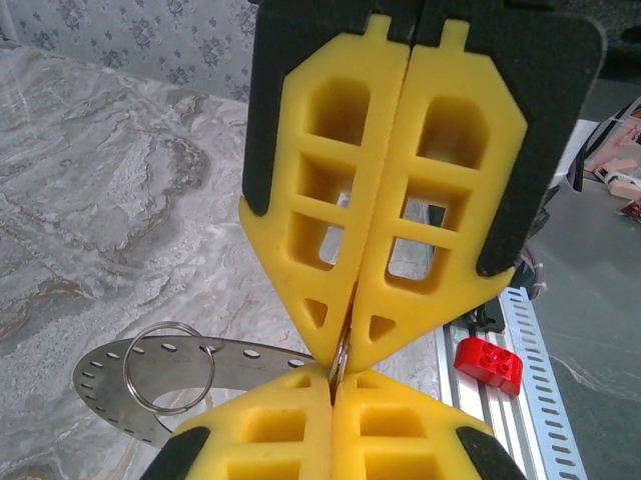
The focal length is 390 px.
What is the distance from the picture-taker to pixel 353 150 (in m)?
0.066

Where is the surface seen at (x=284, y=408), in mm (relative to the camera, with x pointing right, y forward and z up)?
(-7, 70, -30)

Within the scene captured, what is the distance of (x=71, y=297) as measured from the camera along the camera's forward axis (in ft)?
1.116

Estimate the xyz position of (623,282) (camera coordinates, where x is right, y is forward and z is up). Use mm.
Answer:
(405, 527, -57)

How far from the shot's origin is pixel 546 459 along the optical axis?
33.8 cm

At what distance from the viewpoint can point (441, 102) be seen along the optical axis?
0.201 feet

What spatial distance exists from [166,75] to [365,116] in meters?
0.736

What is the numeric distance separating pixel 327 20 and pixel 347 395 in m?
0.065

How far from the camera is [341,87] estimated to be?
0.217 feet

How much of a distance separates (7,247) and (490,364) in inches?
18.18

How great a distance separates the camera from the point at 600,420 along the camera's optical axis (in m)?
0.377

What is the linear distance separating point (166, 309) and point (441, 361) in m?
0.264

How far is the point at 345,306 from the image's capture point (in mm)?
76

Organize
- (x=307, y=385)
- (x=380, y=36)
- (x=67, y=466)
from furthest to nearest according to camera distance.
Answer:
(x=67, y=466)
(x=307, y=385)
(x=380, y=36)

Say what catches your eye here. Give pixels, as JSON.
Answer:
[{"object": "flat silver strip", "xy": [100, 385]}, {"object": "keyring", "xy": [125, 368]}]

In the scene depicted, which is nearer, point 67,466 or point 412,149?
point 412,149

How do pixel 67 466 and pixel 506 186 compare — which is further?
pixel 67 466

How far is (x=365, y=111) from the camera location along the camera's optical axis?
0.226ft
